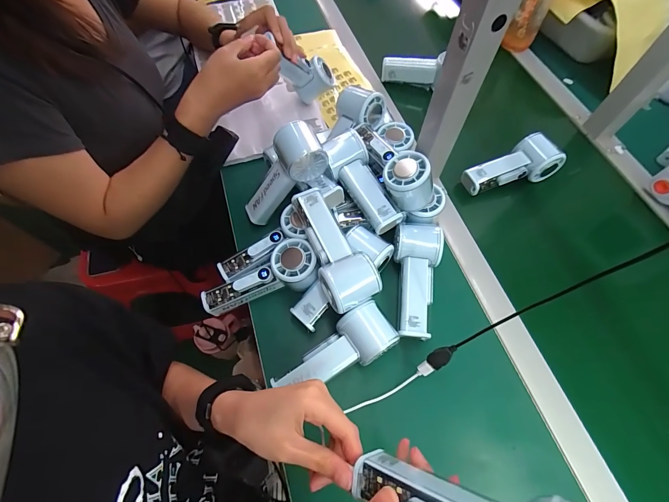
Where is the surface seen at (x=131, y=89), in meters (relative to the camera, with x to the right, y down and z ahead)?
(-0.294, -0.234, 0.476)

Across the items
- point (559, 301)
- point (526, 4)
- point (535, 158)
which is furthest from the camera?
point (559, 301)

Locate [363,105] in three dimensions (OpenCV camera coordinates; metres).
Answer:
(0.041, -0.208, 0.471)

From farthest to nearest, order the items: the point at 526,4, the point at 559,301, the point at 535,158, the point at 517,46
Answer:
the point at 559,301 > the point at 517,46 > the point at 526,4 > the point at 535,158

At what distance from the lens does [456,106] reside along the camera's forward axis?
414 millimetres

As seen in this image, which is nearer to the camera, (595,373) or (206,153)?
(206,153)

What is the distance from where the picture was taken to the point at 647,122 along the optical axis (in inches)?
28.24

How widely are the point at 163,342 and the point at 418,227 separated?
34.6 centimetres

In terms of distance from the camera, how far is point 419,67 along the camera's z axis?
627mm

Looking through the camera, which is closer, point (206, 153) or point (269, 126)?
point (206, 153)

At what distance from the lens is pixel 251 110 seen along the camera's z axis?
63.5 cm

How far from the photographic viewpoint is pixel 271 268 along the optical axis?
0.412 metres

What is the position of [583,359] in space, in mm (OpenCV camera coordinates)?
(573, 249, 758)

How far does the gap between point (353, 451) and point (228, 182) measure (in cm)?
47.7

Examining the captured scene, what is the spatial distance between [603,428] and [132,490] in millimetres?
878

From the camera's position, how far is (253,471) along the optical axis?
0.301m

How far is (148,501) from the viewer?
254 millimetres

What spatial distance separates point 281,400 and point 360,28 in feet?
3.783

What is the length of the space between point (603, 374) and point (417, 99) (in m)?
0.724

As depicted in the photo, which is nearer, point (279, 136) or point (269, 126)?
point (279, 136)

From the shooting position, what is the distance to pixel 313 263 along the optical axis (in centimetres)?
40.6

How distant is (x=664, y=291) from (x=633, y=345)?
0.426 feet

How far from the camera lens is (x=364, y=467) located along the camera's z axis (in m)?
0.241
